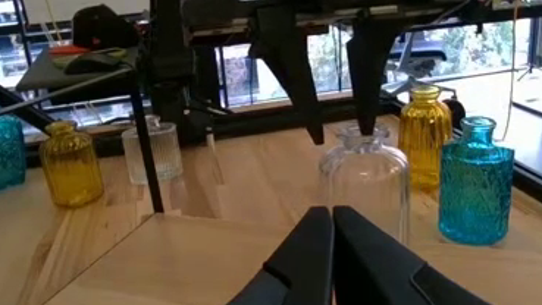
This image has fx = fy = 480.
[request] whats the distance to the amber vase seen at <426, 113> from the gripper fingers
Answer in m.
[reply] I estimate 0.448 m.
